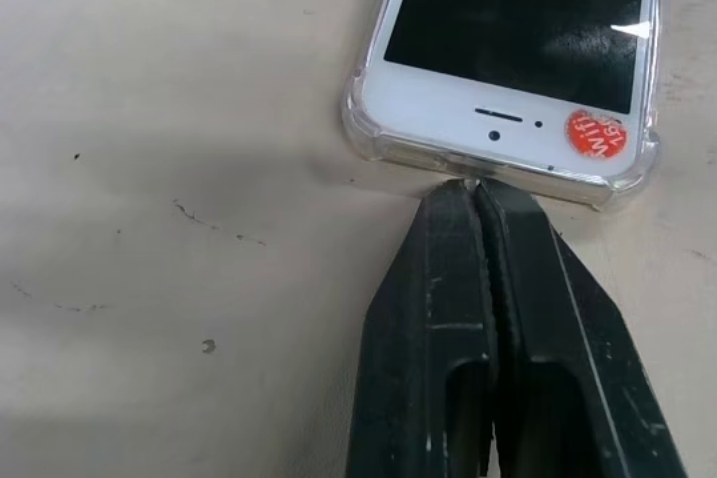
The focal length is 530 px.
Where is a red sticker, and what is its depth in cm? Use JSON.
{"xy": [599, 135], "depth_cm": 10.4}
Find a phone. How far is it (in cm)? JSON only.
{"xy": [510, 61], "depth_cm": 11.0}
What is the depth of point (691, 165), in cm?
10.6
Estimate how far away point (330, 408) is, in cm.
8.4
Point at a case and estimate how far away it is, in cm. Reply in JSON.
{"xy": [377, 141], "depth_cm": 10.4}
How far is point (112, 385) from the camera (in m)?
0.085
